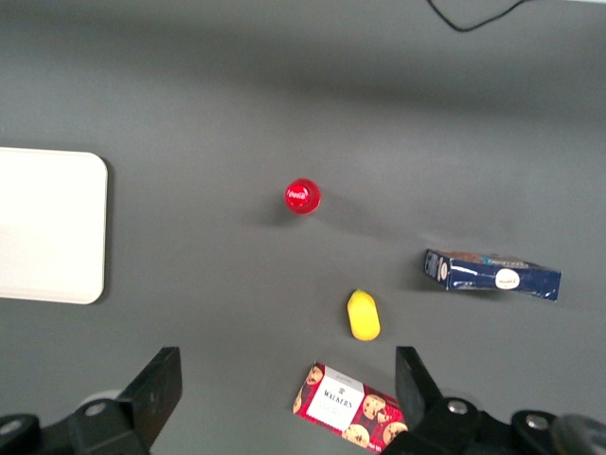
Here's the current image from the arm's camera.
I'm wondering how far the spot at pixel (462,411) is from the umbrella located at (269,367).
The camera can't see the umbrella from here.
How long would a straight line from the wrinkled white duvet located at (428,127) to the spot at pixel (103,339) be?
The camera can't see the wrinkled white duvet from here.
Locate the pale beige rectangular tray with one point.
(47,228)
